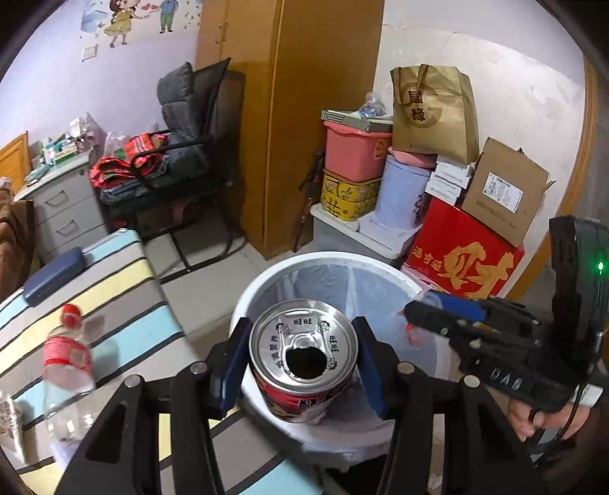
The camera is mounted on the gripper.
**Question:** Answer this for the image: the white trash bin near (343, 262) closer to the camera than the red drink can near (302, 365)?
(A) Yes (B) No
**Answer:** B

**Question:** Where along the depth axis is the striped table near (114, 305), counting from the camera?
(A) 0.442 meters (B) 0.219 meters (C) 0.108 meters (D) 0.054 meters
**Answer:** B

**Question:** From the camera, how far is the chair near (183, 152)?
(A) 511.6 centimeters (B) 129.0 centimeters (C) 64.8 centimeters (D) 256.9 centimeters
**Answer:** C

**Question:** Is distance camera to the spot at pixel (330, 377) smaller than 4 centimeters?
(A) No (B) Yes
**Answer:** A

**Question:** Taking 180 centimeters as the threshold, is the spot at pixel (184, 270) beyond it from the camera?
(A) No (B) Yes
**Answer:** A

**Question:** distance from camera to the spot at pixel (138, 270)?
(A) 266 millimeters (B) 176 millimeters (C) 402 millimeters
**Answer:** A

